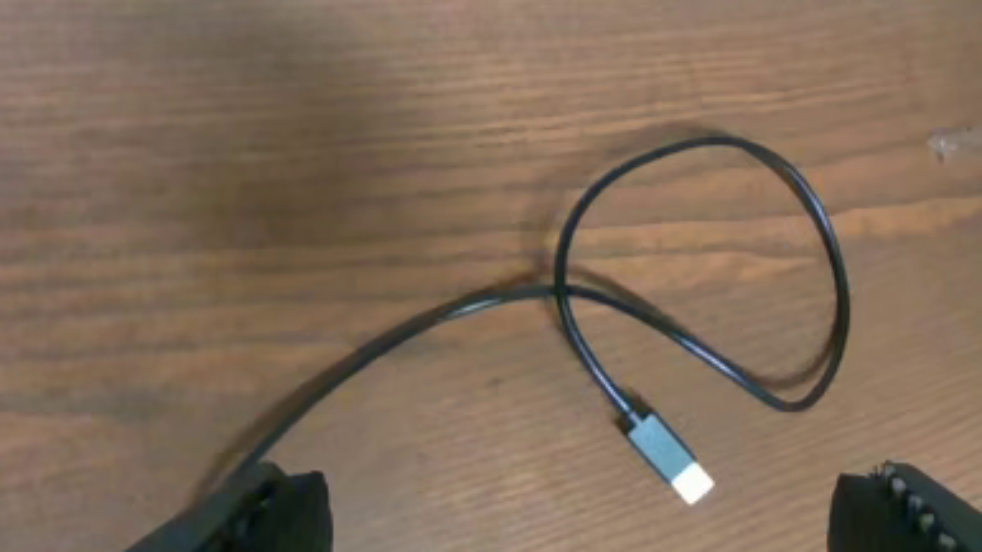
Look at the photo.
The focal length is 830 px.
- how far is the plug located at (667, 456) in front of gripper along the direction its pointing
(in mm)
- The plug located at (667, 456): 174 mm.
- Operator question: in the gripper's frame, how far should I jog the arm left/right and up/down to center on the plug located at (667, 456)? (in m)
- The gripper should go 0.031 m to the right and 0.148 m down.
